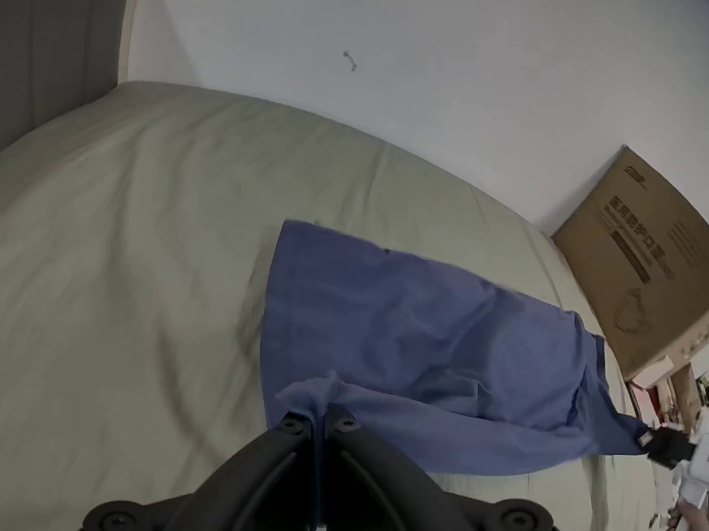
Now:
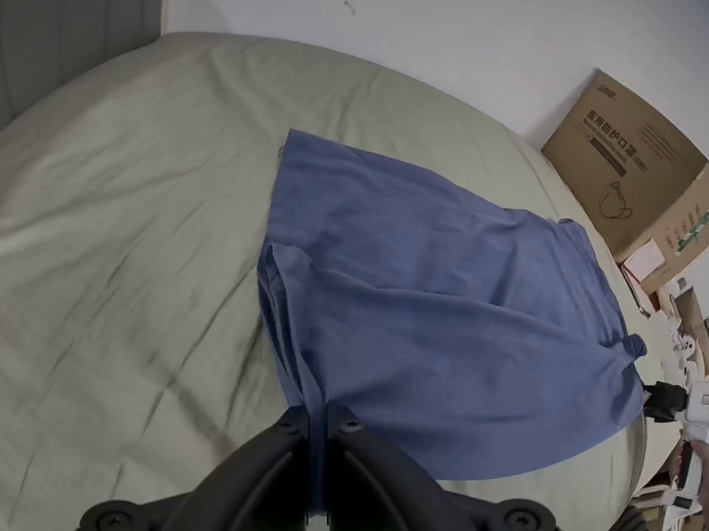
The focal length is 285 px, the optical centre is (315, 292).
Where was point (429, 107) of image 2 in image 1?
[443, 218]
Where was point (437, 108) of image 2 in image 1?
[452, 217]
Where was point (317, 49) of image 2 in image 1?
[302, 116]
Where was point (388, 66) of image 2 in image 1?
[390, 139]
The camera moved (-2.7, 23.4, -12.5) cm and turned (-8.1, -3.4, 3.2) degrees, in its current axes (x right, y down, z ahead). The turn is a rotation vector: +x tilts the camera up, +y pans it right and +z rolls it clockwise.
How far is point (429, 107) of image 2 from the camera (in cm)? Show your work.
In image 1: (443, 218)
Lens distortion: too large to triangulate
Depth ~ 55.2 cm
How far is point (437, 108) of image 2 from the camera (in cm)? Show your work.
In image 1: (452, 217)
Lens distortion: too large to triangulate
Depth ~ 57.0 cm
